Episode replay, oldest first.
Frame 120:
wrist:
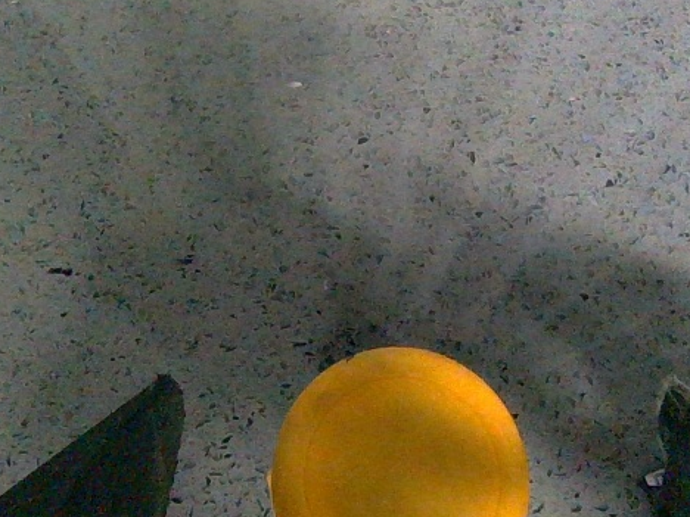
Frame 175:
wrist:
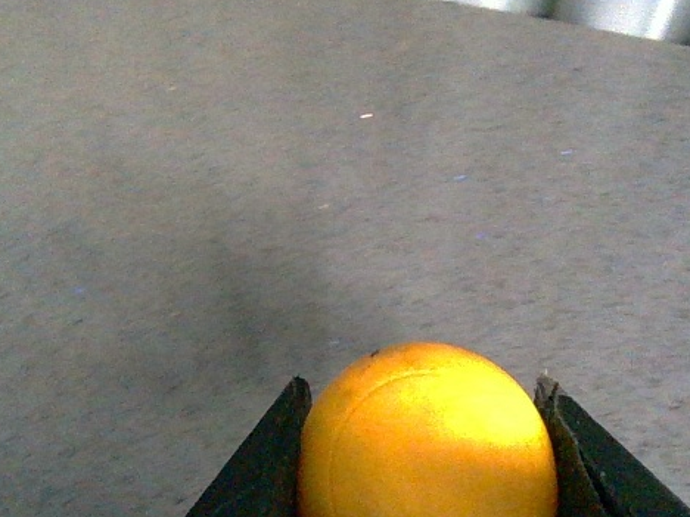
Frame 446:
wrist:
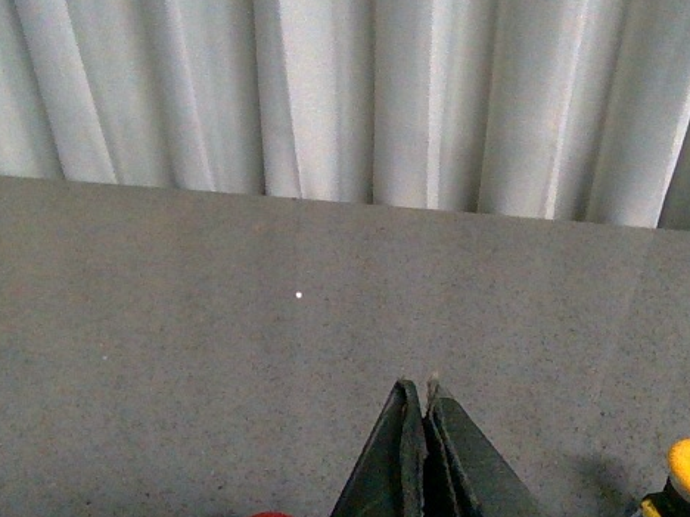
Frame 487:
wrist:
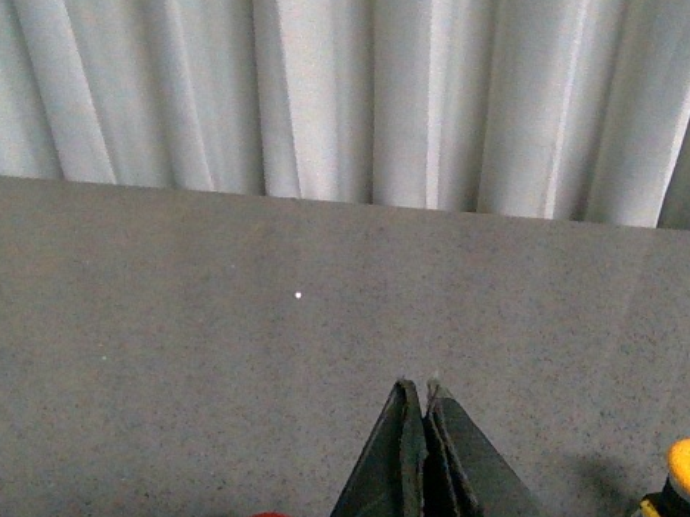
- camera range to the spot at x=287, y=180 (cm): 73.1
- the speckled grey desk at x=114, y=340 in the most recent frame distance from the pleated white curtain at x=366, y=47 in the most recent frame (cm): 40.6
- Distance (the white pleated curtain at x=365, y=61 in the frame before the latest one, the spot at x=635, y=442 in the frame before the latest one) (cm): 47.7
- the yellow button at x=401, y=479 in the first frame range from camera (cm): 8.1
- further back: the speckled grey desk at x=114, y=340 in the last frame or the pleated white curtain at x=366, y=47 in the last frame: pleated white curtain
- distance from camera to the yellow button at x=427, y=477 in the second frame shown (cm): 7.8
